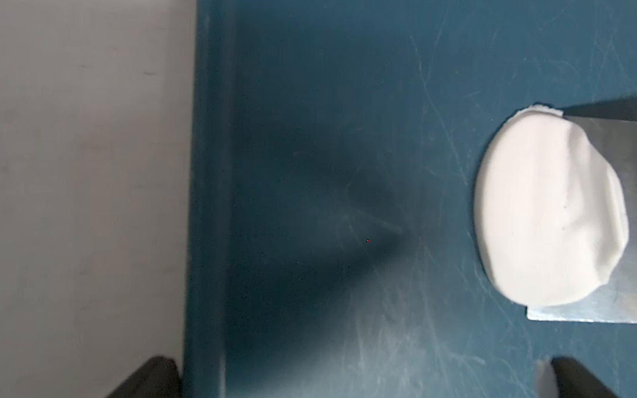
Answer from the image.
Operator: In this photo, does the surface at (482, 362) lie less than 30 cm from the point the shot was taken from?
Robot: yes
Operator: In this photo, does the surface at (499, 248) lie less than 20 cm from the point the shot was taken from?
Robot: yes
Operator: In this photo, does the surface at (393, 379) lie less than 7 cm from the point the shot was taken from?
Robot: no
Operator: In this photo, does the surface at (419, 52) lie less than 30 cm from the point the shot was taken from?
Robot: yes
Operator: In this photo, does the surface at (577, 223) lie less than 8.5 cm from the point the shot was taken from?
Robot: no
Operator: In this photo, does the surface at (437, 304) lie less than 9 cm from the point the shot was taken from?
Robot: no
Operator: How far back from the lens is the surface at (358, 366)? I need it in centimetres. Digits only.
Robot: 12.7
